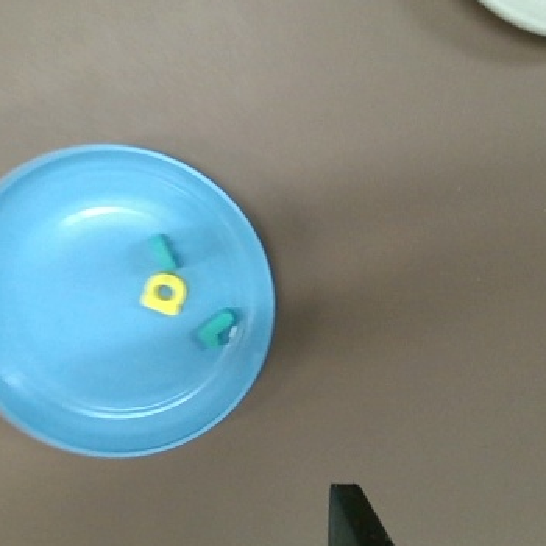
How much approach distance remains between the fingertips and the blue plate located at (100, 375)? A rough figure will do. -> 0.23 m
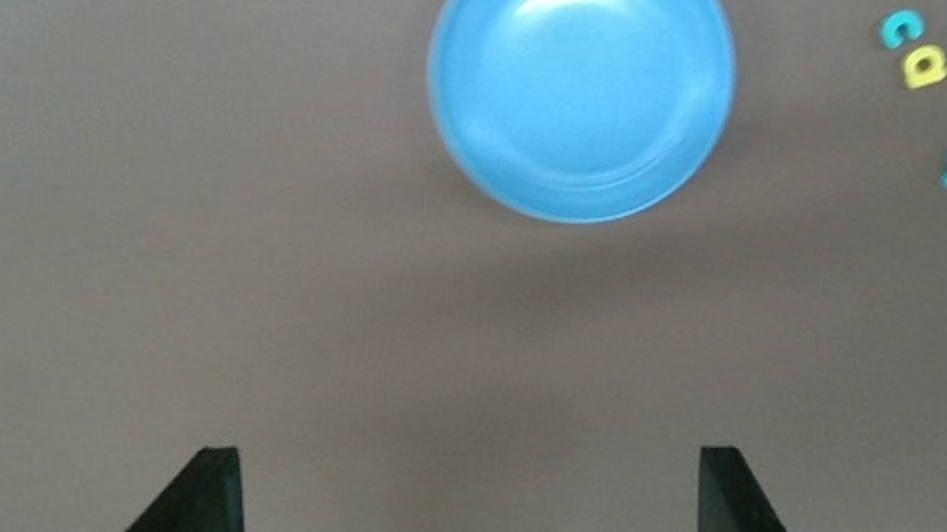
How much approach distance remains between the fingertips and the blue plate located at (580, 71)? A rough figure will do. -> 0.37 m
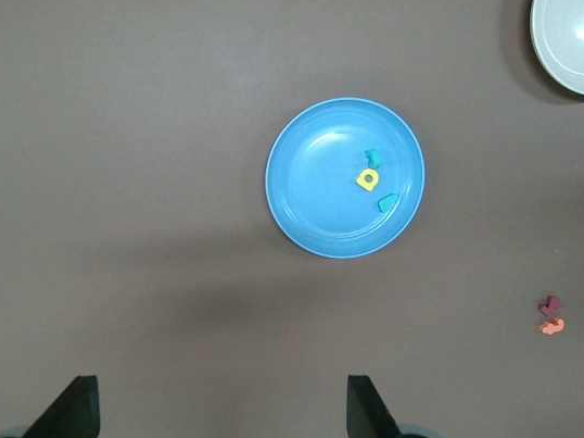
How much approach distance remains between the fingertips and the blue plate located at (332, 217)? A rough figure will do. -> 0.38 m
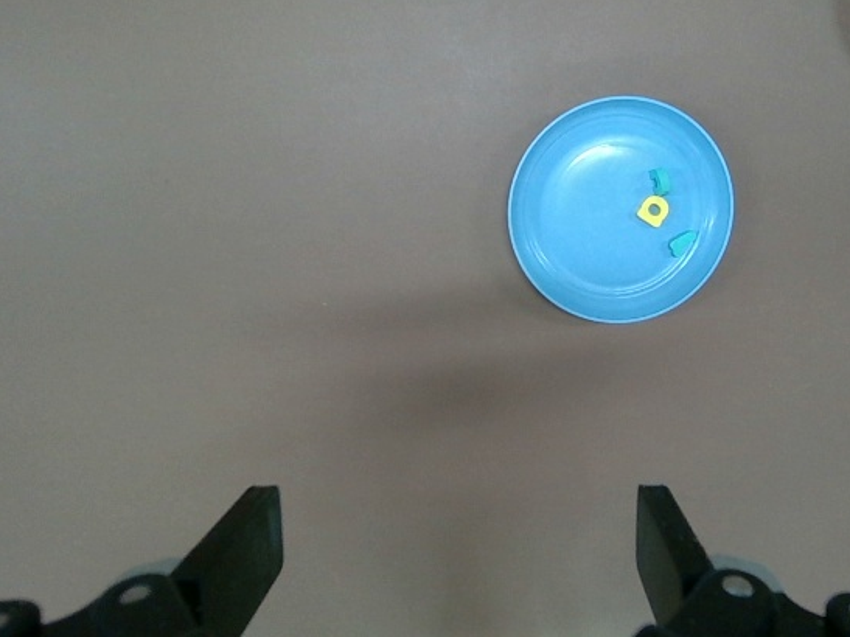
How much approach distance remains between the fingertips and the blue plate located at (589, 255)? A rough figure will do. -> 0.39 m
